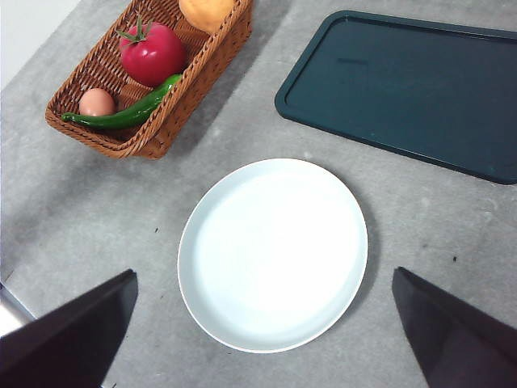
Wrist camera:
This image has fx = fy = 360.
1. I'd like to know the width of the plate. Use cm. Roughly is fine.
Approximately 18 cm.
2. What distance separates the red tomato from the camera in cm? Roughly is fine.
Approximately 46 cm.
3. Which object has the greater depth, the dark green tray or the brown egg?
The brown egg.
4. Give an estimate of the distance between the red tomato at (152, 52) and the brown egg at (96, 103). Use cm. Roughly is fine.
Approximately 10 cm.
